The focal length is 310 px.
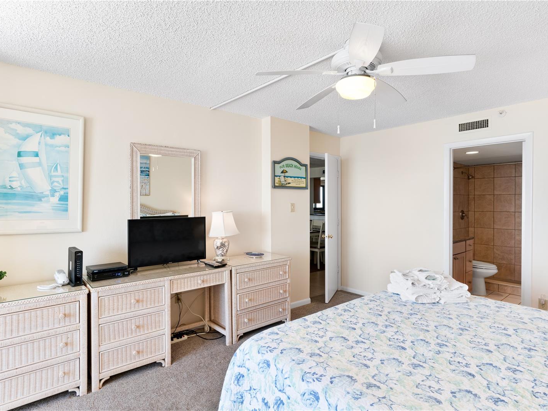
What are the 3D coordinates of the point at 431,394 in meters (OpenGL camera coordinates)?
(0.63, -0.76, -1.24)

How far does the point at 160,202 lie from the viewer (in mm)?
3059

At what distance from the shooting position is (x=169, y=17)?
176cm

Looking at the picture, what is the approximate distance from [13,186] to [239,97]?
2.01 m

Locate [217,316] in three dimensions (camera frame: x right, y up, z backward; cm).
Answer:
(-60, -119, -329)

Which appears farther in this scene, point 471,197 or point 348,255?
point 471,197

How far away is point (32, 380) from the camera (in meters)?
2.07

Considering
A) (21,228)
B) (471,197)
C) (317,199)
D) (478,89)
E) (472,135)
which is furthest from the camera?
(317,199)

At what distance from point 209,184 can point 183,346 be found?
1.67 metres

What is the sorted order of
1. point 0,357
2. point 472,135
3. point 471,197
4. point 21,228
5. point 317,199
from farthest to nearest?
point 317,199 > point 471,197 > point 472,135 > point 21,228 > point 0,357

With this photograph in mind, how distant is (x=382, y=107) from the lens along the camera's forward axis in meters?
3.40

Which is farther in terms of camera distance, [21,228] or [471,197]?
[471,197]

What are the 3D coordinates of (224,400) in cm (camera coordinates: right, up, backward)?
(-28, -110, -175)

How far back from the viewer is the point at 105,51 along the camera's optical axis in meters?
2.17

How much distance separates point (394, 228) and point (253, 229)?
78.8 inches

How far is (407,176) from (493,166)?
98.4 inches

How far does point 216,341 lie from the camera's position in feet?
10.2

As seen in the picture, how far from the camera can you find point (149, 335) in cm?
254

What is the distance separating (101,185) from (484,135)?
4.04 m

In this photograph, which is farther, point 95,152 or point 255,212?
point 255,212

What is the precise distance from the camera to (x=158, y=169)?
3.06 meters

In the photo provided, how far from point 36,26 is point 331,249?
3.78m

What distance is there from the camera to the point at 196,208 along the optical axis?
329cm
